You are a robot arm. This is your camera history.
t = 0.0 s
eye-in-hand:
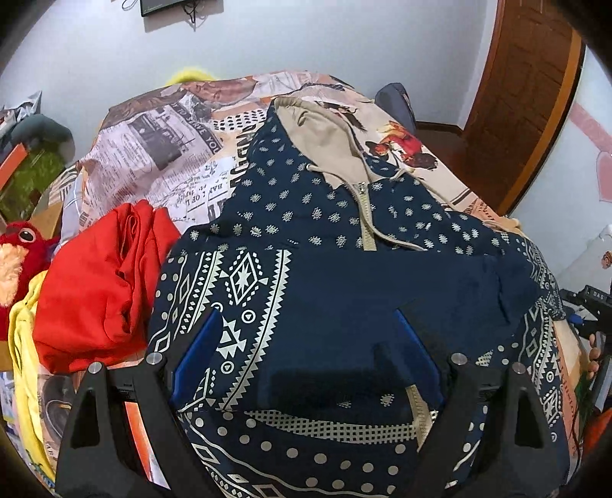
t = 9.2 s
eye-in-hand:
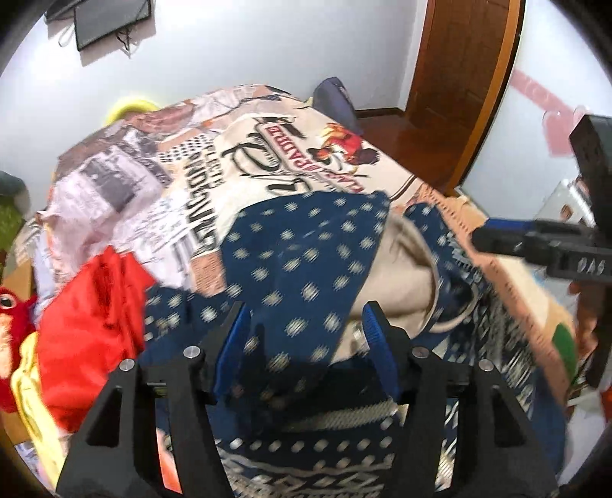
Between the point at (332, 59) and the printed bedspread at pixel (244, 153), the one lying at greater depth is the point at (332, 59).
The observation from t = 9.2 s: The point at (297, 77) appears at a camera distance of 47 in.
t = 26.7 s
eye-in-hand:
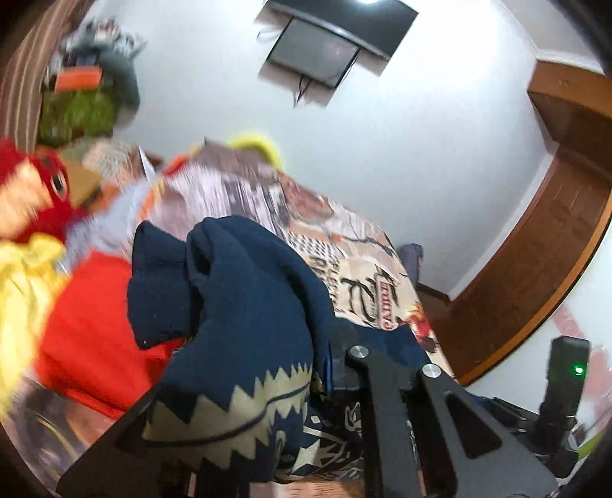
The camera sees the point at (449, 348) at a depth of 56 in.
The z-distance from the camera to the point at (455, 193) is 55 in.
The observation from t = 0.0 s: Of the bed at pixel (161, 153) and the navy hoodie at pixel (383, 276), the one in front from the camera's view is the navy hoodie.
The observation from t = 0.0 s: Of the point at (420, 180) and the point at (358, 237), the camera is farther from the point at (420, 180).
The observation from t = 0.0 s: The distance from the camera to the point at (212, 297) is 8 in.
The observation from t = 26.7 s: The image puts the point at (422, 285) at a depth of 74 in.
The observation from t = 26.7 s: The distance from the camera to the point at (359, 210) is 58 in.
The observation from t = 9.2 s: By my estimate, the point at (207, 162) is 16 in from the camera.
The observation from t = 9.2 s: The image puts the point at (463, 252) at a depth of 10 in.
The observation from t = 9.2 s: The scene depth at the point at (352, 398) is 7 in.
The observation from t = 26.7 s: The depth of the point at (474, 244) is 65 in.
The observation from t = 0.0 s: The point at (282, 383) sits 6 in from the camera.
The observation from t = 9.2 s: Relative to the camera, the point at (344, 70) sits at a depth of 51 in.
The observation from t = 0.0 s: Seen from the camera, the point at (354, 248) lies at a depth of 9 in.
